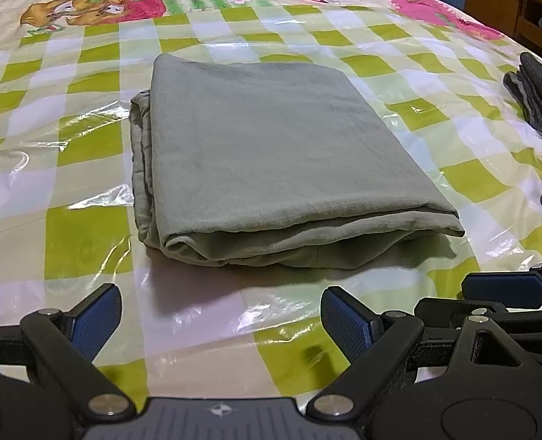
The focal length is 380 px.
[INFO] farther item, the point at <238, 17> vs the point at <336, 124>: point at <238, 17>
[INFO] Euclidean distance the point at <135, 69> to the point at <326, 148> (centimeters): 24.7
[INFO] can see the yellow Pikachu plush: no
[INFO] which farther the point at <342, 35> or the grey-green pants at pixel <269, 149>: point at <342, 35>
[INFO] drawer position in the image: not visible
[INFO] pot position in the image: not in this picture
